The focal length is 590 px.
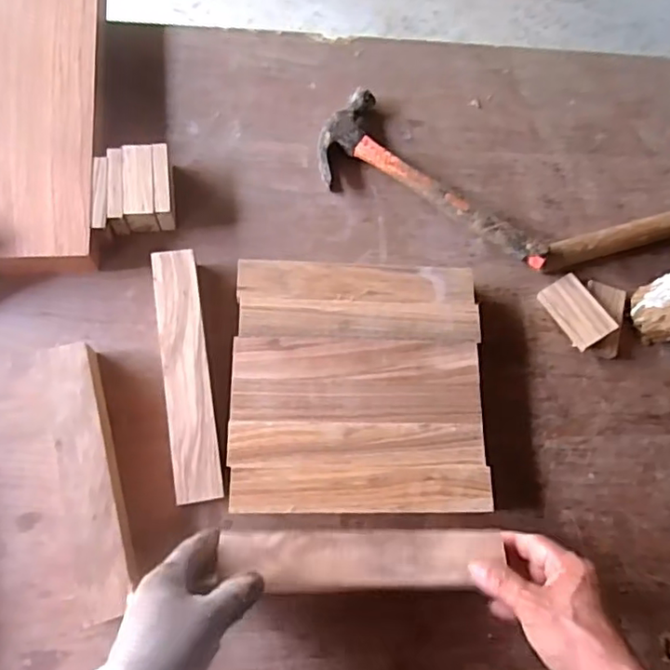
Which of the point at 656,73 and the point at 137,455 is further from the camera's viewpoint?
the point at 656,73

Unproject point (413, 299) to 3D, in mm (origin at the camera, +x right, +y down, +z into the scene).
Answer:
(83, -38, 621)

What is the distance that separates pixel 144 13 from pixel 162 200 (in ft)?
3.80

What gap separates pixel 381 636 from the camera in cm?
56.9

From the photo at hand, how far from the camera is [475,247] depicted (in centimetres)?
68.8

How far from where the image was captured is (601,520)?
61.4 centimetres

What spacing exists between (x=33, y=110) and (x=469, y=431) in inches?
22.25

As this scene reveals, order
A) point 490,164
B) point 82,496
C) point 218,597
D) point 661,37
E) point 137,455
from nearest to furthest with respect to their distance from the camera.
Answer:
1. point 218,597
2. point 82,496
3. point 137,455
4. point 490,164
5. point 661,37

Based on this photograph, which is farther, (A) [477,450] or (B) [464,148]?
(B) [464,148]

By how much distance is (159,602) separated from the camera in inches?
17.01

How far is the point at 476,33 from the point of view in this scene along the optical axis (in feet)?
5.41

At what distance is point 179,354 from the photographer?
581 millimetres

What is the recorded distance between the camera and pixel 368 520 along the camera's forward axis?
60.8cm

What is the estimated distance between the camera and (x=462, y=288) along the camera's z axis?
62.6 centimetres

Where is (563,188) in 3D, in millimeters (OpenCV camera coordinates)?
(279, -179, 723)

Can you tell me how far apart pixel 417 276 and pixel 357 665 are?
0.39 m

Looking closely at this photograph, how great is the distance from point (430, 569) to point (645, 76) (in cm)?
67.4

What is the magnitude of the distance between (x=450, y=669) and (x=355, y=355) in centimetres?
31.2

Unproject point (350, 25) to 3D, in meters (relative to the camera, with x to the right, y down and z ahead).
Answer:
(0.042, -0.851, 1.620)

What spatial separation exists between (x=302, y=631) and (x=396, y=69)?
0.64m

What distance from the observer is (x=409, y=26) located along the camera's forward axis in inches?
63.96

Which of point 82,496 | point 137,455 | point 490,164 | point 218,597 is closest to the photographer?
point 218,597
